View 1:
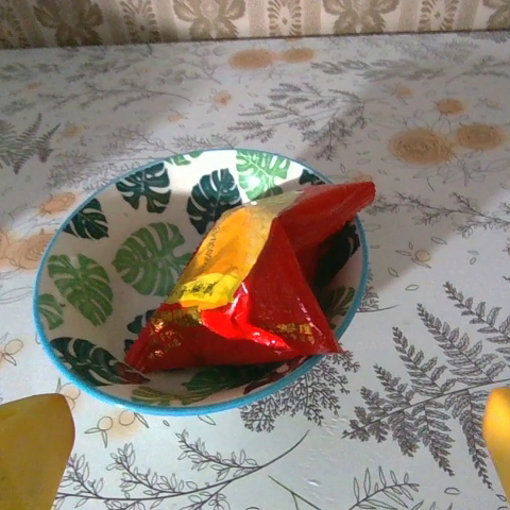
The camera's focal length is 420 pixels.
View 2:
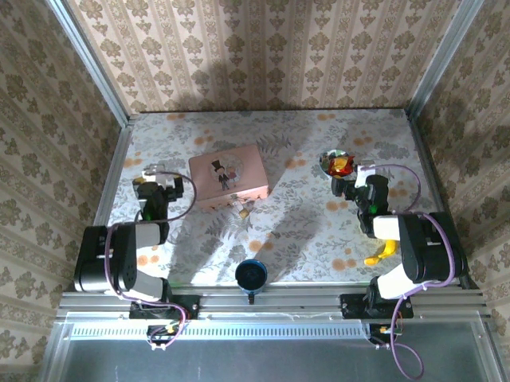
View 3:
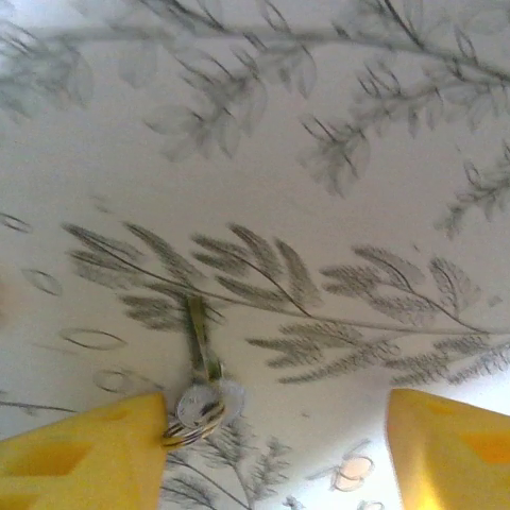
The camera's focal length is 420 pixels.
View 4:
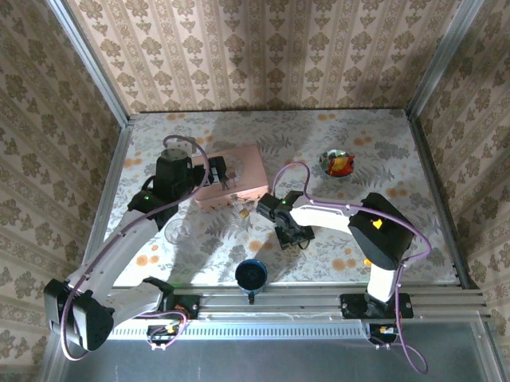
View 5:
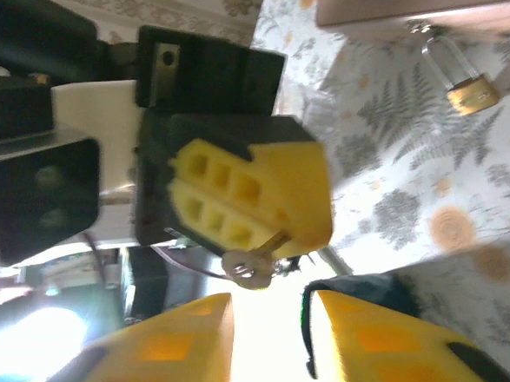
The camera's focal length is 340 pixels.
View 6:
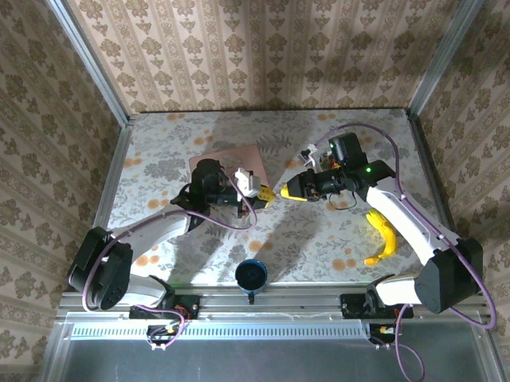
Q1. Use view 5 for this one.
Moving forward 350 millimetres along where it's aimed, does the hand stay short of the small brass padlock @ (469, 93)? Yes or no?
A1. no

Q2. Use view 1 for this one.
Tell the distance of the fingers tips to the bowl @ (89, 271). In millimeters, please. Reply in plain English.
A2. The distance from the fingertips to the bowl @ (89, 271) is 112 millimetres.

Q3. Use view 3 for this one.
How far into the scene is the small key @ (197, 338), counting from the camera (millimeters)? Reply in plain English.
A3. Along the camera's viewing axis, the small key @ (197, 338) is 87 millimetres out.

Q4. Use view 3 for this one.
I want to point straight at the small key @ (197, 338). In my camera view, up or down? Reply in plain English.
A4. For pointing at the small key @ (197, 338), the required shift in the wrist image is up.

